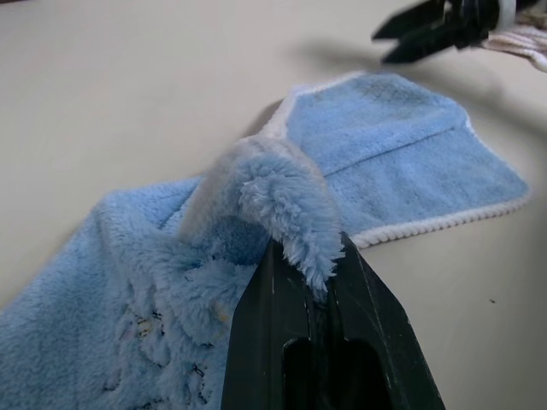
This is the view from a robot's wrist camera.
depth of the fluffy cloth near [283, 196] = 69 millimetres
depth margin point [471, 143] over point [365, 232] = 80 millimetres
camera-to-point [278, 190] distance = 69 millimetres
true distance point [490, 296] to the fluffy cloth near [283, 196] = 180 millimetres
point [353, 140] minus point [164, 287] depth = 152 millimetres
